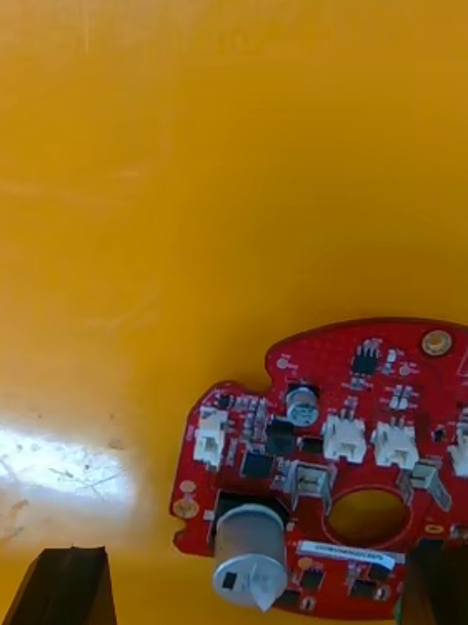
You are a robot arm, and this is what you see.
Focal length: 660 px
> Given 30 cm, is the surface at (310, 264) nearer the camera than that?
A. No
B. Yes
B
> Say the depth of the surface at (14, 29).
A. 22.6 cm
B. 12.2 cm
B
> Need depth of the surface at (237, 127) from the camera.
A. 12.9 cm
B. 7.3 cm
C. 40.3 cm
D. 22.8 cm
A
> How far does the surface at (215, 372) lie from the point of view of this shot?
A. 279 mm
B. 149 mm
B
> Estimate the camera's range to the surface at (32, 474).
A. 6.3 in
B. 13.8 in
A
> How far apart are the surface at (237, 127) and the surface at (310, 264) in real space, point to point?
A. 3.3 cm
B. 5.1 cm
A
